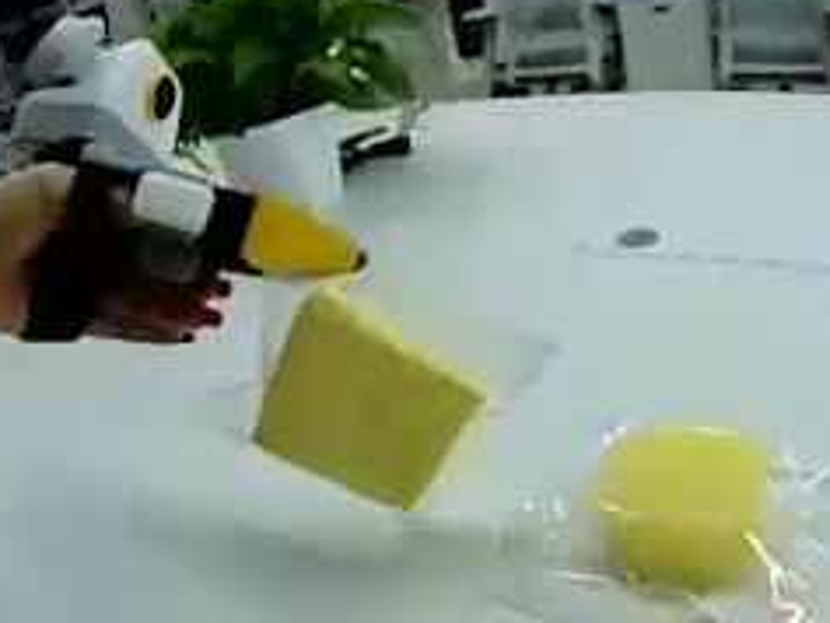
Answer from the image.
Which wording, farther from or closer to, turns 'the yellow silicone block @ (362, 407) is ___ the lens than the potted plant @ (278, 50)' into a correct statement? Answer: Closer to
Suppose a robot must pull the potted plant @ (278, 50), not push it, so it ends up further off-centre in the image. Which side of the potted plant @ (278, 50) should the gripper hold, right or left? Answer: Left
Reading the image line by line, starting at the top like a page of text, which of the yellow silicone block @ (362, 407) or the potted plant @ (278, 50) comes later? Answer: The yellow silicone block
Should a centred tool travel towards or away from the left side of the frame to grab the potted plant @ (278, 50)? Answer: Towards
